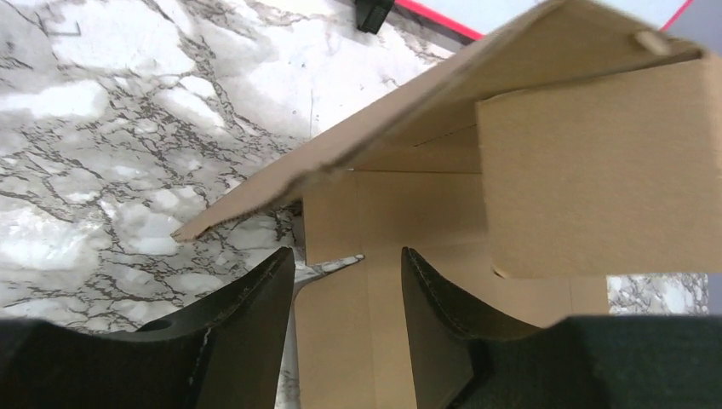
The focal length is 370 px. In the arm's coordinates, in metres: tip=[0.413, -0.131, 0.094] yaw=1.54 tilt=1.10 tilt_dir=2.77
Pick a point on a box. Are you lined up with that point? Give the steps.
Box: pixel (527, 166)
Going straight down, the gripper lands at: (276, 255)
Offset right in the image ~ 0.017 m
Offset up in the image ~ 0.025 m
Image right, in the arm's axes = (cos(yaw), sin(yaw)) = (cos(1.54), sin(1.54)) = (0.031, 1.000)
Image up, in the arm's axes = (-sin(yaw), cos(yaw)) = (-1.000, 0.031)
Move = offset right * image right + offset up * image up = 0.017 * (0.031, 1.000) + 0.025 * (-1.000, 0.031) = (-0.024, 0.018) m
Target = tip + move = (0.413, -0.131) + (-0.024, 0.018) = (0.389, -0.113) m
Distance to move = sqrt((-0.024)**2 + 0.018**2) = 0.030 m
Lined up (within 0.02 m)? 0.030 >= 0.02, so no
